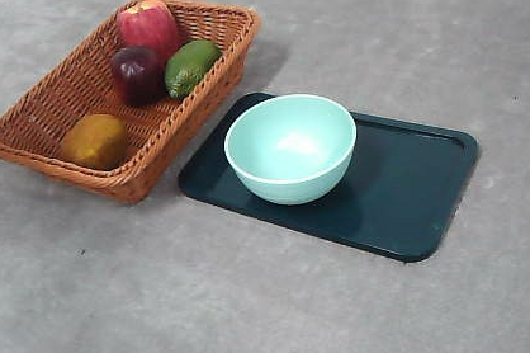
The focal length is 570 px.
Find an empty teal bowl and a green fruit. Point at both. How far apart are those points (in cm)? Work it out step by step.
Empty teal bowl: at (292, 147), depth ≈ 56.7 cm
Green fruit: at (192, 67), depth ≈ 61.7 cm
Offset in the image plane ≈ 14.2 cm
Depth offset = 61.7 - 56.7 = 5.0 cm
Distance = √(offset in the image plane² + depth offset²) = √(14.2² + 5.0²) = 15.1 cm
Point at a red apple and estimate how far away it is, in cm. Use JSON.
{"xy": [150, 26], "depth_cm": 65.1}
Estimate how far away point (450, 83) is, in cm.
62.2
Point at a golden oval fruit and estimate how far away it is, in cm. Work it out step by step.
Pixel: (94, 139)
Edge pixels: (64, 137), (127, 144)
Size in pixels = √((127 - 64)² + (144 - 137)²) = 63 px
True size ≈ 6.2 cm
Distance from the camera = focal length × true size / size in pixels = 570 × 6.2 / 63 = 56.1 cm
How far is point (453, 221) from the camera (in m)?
0.51
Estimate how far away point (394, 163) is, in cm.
55.7
